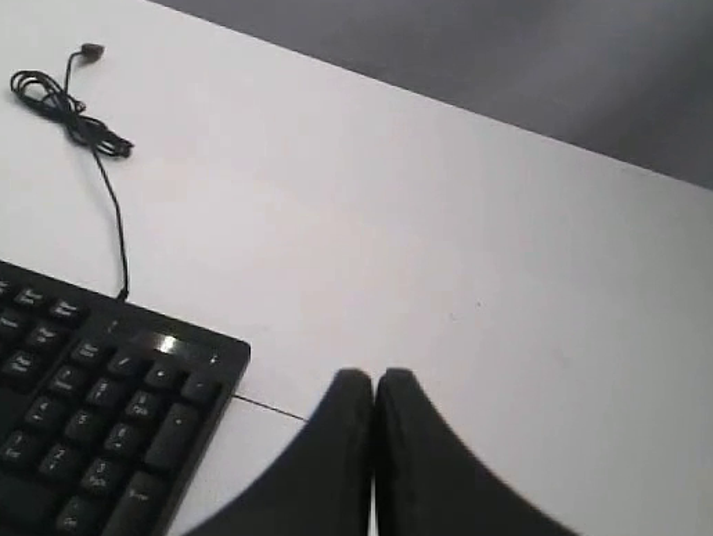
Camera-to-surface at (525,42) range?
about 863 mm
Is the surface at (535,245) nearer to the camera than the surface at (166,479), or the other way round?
the surface at (166,479)
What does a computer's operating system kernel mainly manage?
Hardware resources and running programs
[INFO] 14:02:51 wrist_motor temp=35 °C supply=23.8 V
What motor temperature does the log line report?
The log reports a wrist motor temperature of 35 °C.
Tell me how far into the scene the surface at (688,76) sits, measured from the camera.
about 835 mm
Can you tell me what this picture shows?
A black keyboard with a bundled cable lies on a white surface, with the dark gripper fingers showing at the bottom edge.
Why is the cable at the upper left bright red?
The cable isn't red; it's black.
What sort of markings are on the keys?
Pale printed numbers, letters and symbols
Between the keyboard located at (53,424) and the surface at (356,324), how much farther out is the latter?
about 114 mm
